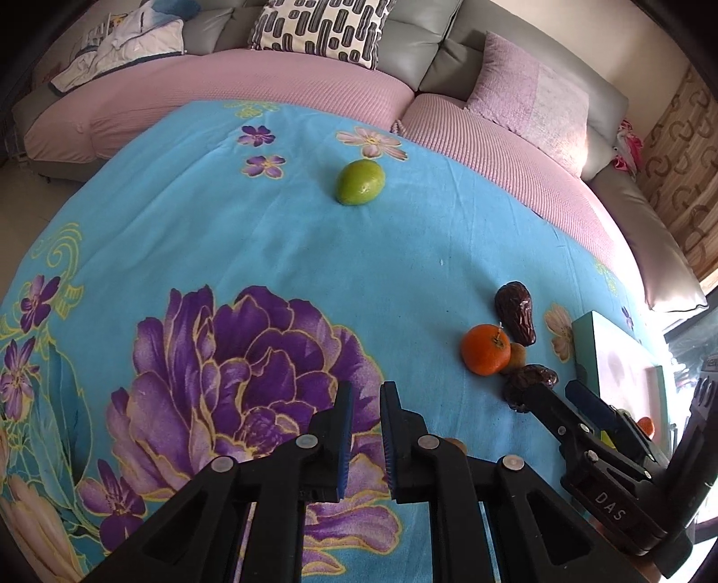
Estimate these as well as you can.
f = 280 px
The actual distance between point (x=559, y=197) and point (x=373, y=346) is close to 510 mm.
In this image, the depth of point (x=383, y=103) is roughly 421 mm.
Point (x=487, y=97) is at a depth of 489 mm.
